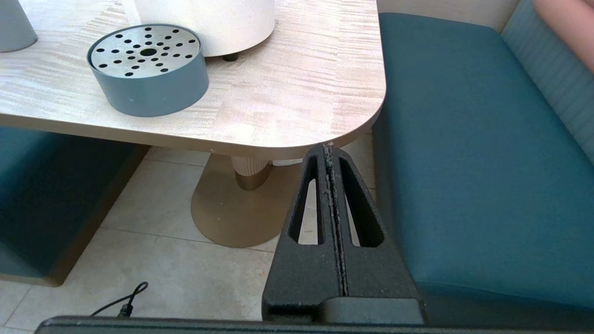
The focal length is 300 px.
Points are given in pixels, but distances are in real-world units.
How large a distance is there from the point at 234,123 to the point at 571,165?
83.3 cm

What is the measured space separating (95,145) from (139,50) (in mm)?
766

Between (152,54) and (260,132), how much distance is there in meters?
0.150

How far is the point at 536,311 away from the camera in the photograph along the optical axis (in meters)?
0.554

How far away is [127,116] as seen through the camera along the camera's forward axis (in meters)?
0.333

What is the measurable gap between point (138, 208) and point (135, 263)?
21.4 cm

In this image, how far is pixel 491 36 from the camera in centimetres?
112.2

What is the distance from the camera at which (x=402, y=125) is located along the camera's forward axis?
778mm

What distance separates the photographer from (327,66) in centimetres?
42.1

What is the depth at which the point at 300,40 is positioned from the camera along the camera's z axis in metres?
0.469

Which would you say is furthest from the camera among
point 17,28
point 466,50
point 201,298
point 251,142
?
point 466,50

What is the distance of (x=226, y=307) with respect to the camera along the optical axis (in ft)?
2.864

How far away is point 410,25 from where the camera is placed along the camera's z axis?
3.841ft

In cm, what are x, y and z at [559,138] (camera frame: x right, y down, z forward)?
(69.8, -7.7, 77.7)

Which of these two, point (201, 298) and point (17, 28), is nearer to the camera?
point (17, 28)

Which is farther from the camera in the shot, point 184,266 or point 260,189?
point 260,189

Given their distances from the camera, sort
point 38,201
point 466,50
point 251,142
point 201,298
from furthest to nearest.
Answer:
point 466,50
point 201,298
point 38,201
point 251,142

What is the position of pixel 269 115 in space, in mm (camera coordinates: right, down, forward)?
(-32, -61, 345)

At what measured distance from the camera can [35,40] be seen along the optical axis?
1.422 ft

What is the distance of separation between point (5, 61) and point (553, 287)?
3.080ft

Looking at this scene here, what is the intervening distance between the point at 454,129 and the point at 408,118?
12.0cm

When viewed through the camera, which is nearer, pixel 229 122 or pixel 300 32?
pixel 229 122

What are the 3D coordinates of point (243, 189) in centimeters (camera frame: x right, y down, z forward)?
(-20.8, 8.5, 114.2)
